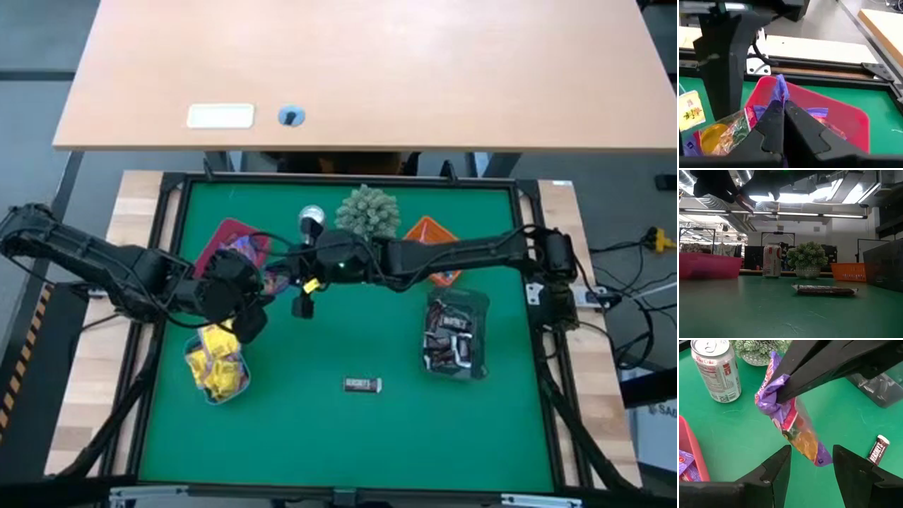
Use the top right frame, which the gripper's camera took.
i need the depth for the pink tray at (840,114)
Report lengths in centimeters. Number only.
38.9
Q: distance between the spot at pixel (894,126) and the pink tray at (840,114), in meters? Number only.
0.144
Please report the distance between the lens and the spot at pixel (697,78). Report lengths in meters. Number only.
0.443
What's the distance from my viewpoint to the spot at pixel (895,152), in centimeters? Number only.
41.9
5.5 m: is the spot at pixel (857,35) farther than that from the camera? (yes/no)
No.
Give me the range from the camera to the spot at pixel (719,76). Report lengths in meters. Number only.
0.131
